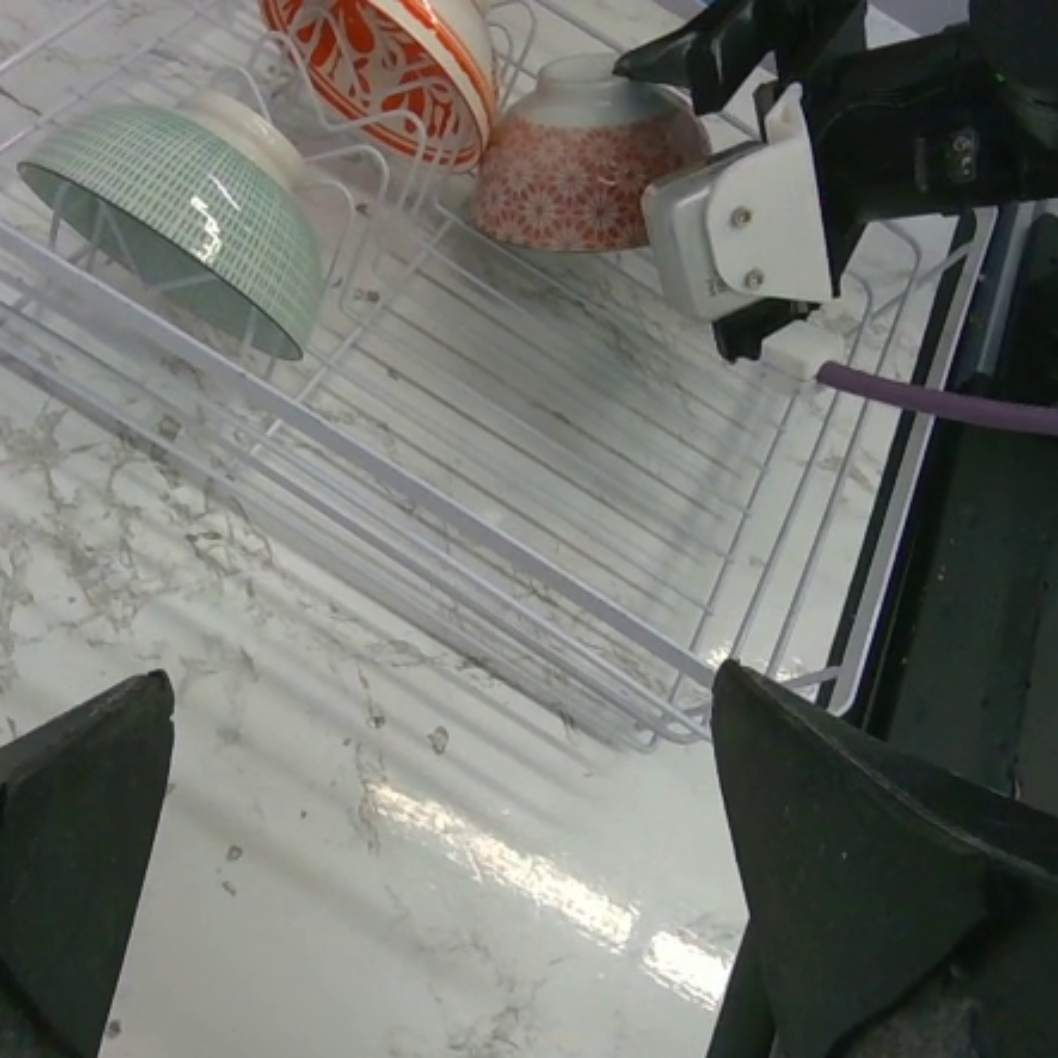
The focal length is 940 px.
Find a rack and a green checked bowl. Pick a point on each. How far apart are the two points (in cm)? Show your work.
Rack: pixel (509, 443), depth: about 42.8 cm
Green checked bowl: pixel (180, 192), depth: about 28.3 cm
Difference in the image plane: about 12.3 cm
Depth difference = 42.8 - 28.3 = 14.5 cm
Total distance = sqrt(difference in the image plane^2 + depth difference^2) = sqrt(12.3^2 + 14.5^2) = 19.0 cm
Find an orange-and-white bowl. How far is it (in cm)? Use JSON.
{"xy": [385, 58], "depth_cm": 40.5}
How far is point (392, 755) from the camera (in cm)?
35.1
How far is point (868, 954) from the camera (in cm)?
9.3
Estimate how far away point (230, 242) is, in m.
0.29
